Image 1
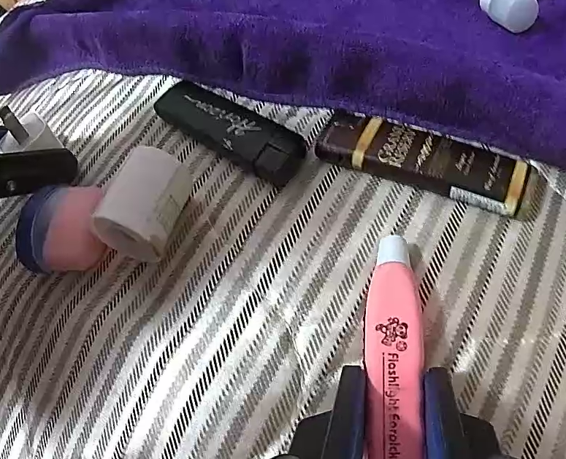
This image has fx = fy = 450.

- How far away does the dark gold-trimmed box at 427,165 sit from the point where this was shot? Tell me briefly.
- Roughly 146 mm.
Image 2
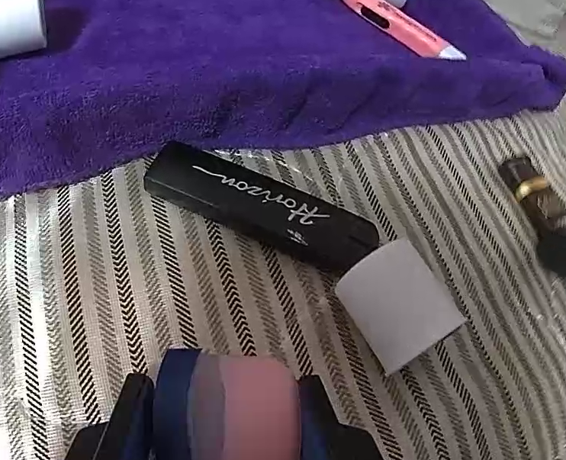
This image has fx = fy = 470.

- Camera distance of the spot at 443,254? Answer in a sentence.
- The spot at 443,254 sits about 169 mm away.
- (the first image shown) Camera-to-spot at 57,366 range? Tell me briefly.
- Maybe 144 mm.
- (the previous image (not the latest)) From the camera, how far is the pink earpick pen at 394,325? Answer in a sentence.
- The pink earpick pen at 394,325 sits about 118 mm away.
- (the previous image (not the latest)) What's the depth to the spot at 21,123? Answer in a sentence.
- Its depth is about 186 mm.
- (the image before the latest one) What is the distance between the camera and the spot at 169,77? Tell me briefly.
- Looks like 218 mm.
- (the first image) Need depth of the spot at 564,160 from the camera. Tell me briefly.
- Somewhere near 135 mm.
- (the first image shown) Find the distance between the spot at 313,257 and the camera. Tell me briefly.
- 146 mm, roughly.
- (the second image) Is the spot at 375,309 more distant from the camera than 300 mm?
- Nope
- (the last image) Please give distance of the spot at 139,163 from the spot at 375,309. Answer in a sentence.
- The distance is about 94 mm.
